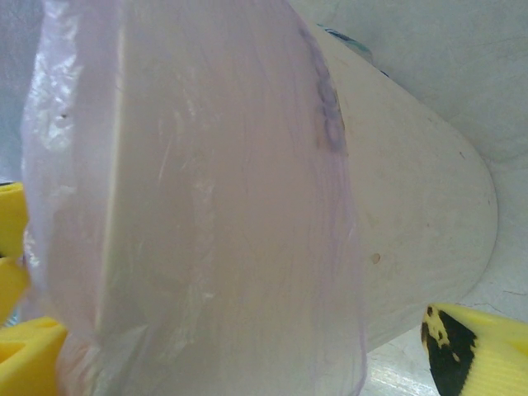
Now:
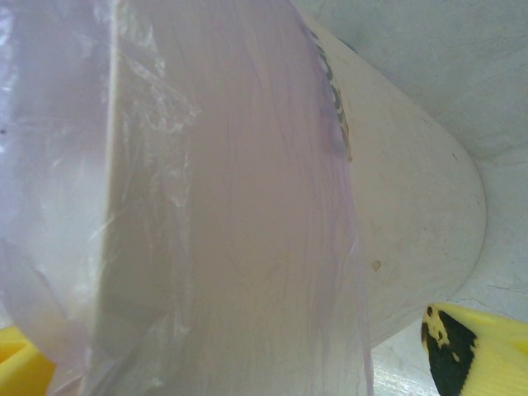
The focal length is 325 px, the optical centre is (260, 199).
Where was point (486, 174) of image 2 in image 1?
[502, 177]
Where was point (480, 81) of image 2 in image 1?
[497, 82]
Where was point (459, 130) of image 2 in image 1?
[474, 132]
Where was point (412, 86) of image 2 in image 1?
[427, 87]
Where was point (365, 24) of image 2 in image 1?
[380, 24]
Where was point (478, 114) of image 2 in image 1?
[494, 116]
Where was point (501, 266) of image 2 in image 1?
[516, 272]
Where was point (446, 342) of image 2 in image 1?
on the gripper
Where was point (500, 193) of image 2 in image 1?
[516, 197]
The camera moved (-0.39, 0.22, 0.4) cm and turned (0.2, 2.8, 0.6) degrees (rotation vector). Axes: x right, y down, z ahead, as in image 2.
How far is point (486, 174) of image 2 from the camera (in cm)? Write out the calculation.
Same point in image 1: (502, 177)
Lens distortion: small
With the camera's turn undone = (502, 177) rotated by (-0.2, -2.8, -0.6) degrees = (478, 177)
Shift in x = 478 - 486 = -8 px, too small to triangulate
Depth by eye ≈ 26.7 cm
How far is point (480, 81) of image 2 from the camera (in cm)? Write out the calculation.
Same point in image 1: (497, 82)
Lens distortion: small
With the camera's turn undone = (497, 82) rotated by (-0.2, -2.8, -0.6) degrees = (472, 85)
Shift in x = 472 - 480 = -8 px, too small to triangulate
Depth by eye ≈ 27.5 cm
